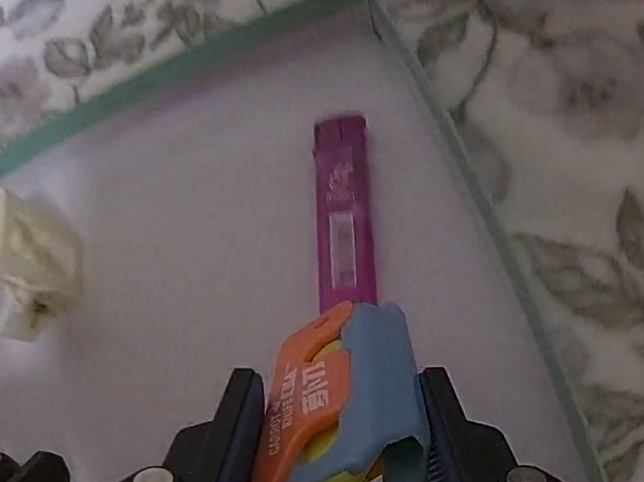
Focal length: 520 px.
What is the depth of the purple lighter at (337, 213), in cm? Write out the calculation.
Actual size ≈ 1.9 cm
Edges: (316, 215), (370, 211)
Apparent size = √((370 - 316)² + (215 - 211)²) = 54 px
Distance from the camera = focal length · actual size / apparent size = 520 · 1.9 / 54 = 18.3 cm
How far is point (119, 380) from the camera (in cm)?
18.9
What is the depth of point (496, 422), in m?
0.156
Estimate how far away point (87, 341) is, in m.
0.197
